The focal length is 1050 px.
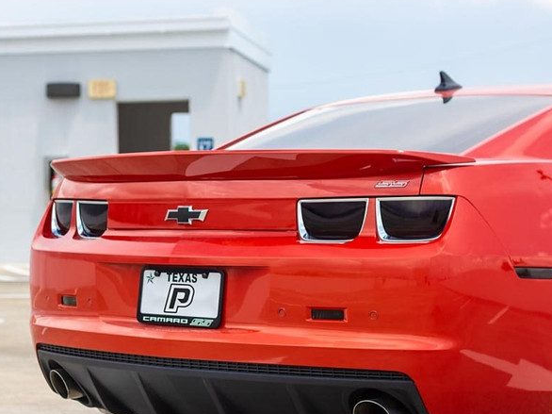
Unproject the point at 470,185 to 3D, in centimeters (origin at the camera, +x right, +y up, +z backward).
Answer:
(54, 6, -294)

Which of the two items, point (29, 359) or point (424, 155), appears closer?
point (424, 155)

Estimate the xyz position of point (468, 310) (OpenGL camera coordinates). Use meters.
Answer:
(0.52, -0.28, -2.83)

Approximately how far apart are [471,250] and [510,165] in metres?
0.33

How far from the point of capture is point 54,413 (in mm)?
5000

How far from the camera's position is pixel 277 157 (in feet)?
10.1

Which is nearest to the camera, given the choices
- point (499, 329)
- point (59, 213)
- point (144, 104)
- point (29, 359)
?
point (499, 329)

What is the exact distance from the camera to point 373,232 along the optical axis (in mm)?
2956

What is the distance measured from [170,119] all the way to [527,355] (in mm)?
22164

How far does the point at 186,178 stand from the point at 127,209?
252 mm

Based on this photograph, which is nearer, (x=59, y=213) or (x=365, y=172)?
(x=365, y=172)

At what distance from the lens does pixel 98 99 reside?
2064cm

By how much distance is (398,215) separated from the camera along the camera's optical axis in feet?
9.66

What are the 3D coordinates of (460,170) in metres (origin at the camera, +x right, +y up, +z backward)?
(0.52, 0.10, -2.96)

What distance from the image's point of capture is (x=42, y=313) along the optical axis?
3.59 meters

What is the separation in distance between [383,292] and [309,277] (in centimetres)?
22

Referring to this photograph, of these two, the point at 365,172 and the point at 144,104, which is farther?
the point at 144,104

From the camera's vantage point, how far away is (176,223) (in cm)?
325

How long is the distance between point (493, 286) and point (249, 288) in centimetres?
70

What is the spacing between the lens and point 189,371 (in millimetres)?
3126

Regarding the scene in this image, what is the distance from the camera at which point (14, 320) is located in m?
9.28

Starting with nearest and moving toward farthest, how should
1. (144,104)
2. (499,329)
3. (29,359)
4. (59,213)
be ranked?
(499,329) < (59,213) < (29,359) < (144,104)

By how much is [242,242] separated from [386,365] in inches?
22.3
